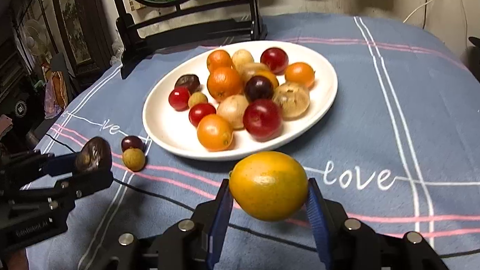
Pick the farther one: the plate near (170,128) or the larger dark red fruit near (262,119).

plate

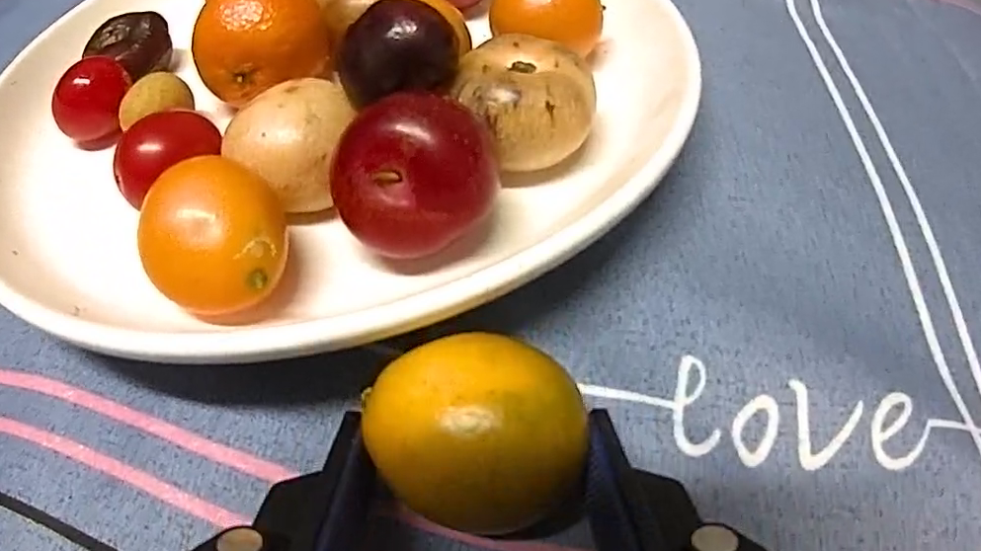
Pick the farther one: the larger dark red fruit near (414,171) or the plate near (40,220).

plate

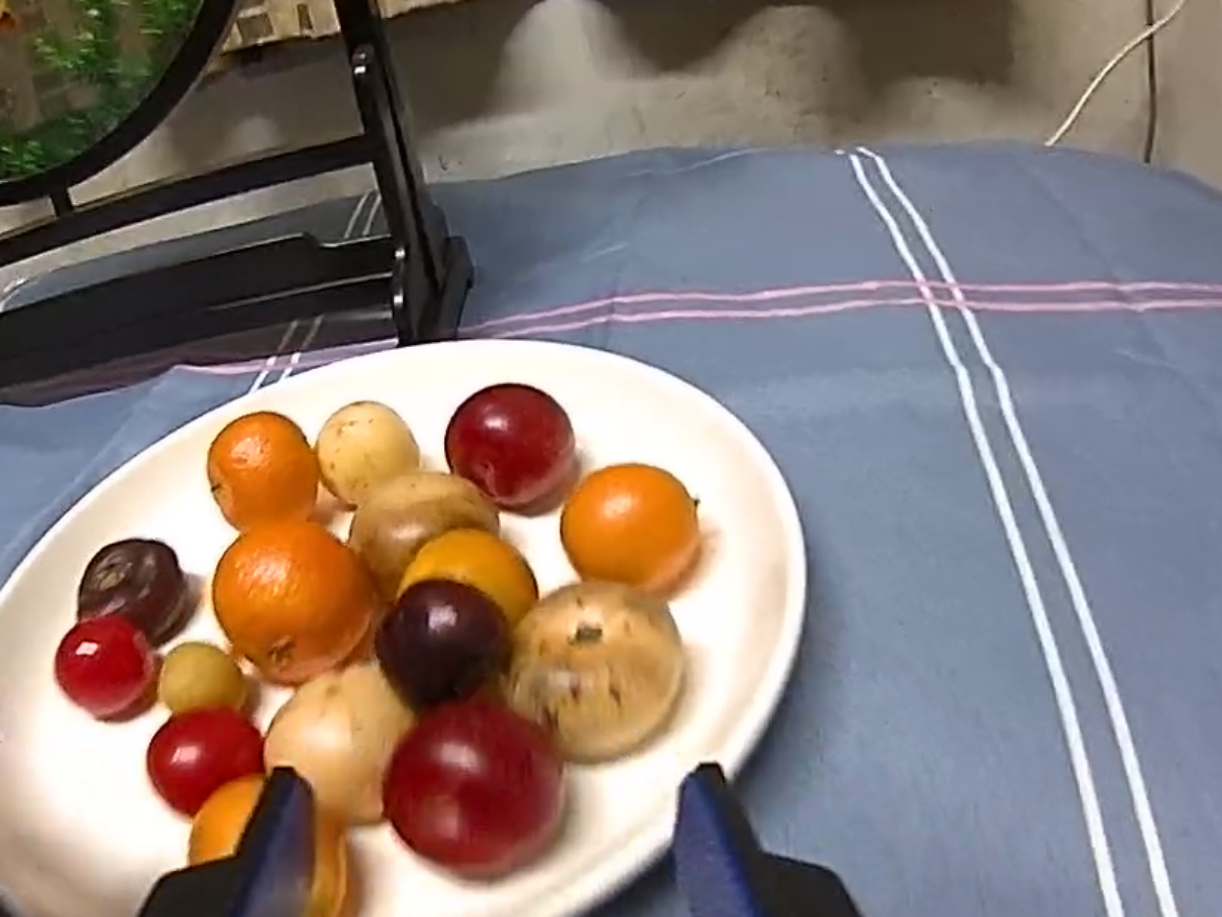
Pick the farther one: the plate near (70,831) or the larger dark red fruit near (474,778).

plate

